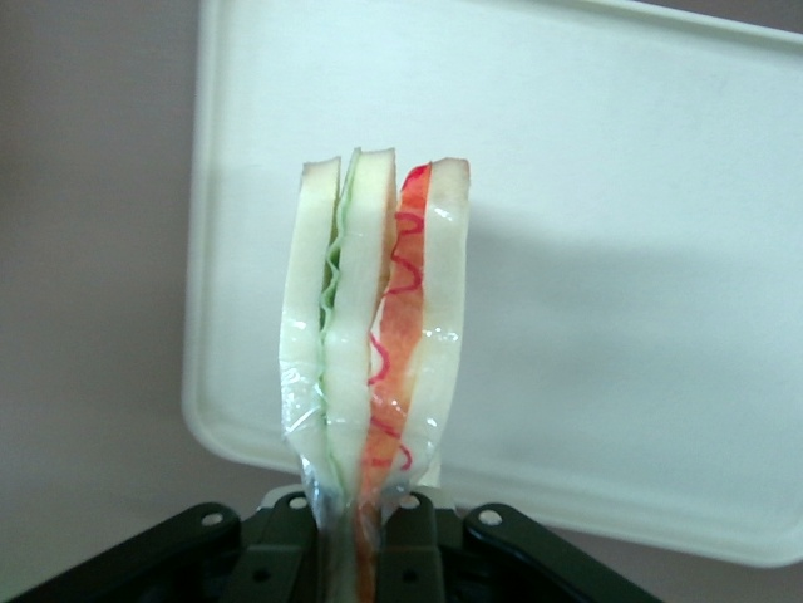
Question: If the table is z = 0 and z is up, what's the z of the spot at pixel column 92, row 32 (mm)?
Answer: 0 mm

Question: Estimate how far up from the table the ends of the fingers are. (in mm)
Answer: 112 mm

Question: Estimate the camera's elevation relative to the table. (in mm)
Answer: 249 mm

